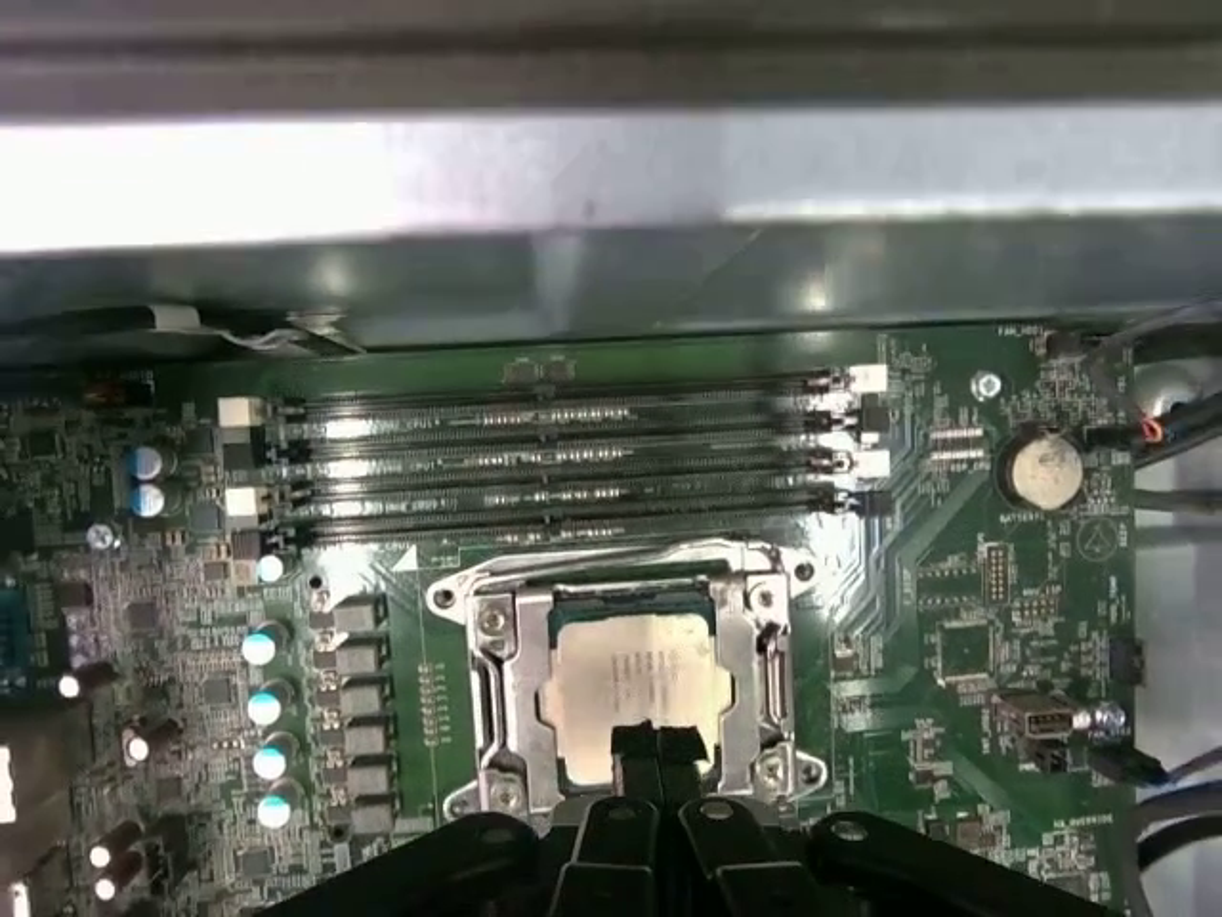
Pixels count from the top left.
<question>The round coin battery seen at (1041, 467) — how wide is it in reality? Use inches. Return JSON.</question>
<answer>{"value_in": 0.9}</answer>
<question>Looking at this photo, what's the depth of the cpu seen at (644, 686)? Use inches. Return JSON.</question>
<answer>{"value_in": 7.7}</answer>
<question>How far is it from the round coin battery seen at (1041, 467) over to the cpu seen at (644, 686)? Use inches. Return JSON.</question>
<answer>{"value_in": 4.8}</answer>
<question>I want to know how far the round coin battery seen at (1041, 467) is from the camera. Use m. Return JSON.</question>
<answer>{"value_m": 0.202}</answer>
